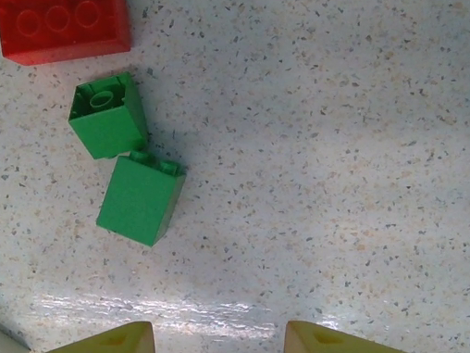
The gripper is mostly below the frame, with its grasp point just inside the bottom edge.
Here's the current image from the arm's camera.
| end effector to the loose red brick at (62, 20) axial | 13.8 cm |
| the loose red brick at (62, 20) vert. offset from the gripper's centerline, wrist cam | up 7.5 cm |
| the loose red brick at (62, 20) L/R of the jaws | left |
